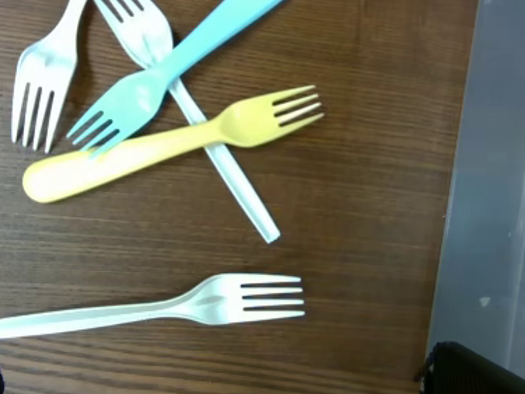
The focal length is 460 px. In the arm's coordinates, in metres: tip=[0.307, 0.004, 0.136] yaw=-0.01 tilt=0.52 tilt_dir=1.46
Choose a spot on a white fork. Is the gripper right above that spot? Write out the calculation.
White fork: at (214, 304)
Going straight down, the gripper lands at: (199, 283)
Error right in the picture ≈ 0.008 m
Error up in the picture ≈ -0.011 m
Picture right, in the arm's axes = (cos(yaw), sin(yaw)) = (cos(-0.01), sin(-0.01)) = (1.000, -0.010)
Picture up, in the arm's axes = (-sin(yaw), cos(yaw)) = (0.010, 1.000)
Move = error right · picture right + error up · picture up = 0.008 · (1.000, -0.010) + (-0.011) · (0.010, 1.000) = (0.008, -0.011) m
Target = tip + move = (0.307, 0.004) + (0.008, -0.011) = (0.315, -0.007) m
Length of the move = √(0.008² + (-0.011)²) = 0.014 m
Lined up (within 0.02 m)? 0.014 < 0.02, so yes
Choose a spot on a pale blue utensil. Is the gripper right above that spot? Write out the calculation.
Pale blue utensil: at (119, 115)
Going straight down, the gripper lands at: (199, 283)
Error right in the picture ≈ -0.042 m
Error up in the picture ≈ 0.087 m
Picture right, in the arm's axes = (cos(yaw), sin(yaw)) = (cos(-0.01), sin(-0.01)) = (1.000, -0.010)
Picture up, in the arm's axes = (-sin(yaw), cos(yaw)) = (0.010, 1.000)
Move = error right · picture right + error up · picture up = -0.042 · (1.000, -0.010) + 0.087 · (0.010, 1.000) = (-0.041, 0.087) m
Target = tip + move = (0.307, 0.004) + (-0.041, 0.087) = (0.266, 0.091) m
Length of the move = √((-0.041)² + 0.087²) = 0.096 m
Lined up (within 0.02 m)? 0.096 ≥ 0.02, so no
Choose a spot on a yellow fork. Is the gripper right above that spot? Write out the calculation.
Yellow fork: at (66, 174)
Going straight down, the gripper lands at: (199, 283)
Error right in the picture ≈ -0.070 m
Error up in the picture ≈ 0.056 m
Picture right, in the arm's axes = (cos(yaw), sin(yaw)) = (cos(-0.01), sin(-0.01)) = (1.000, -0.010)
Picture up, in the arm's axes = (-sin(yaw), cos(yaw)) = (0.010, 1.000)
Move = error right · picture right + error up · picture up = -0.070 · (1.000, -0.010) + 0.056 · (0.010, 1.000) = (-0.069, 0.057) m
Target = tip + move = (0.307, 0.004) + (-0.069, 0.057) = (0.238, 0.061) m
Length of the move = √((-0.069)² + 0.057²) = 0.089 m
Lined up (within 0.02 m)? 0.089 ≥ 0.02, so no
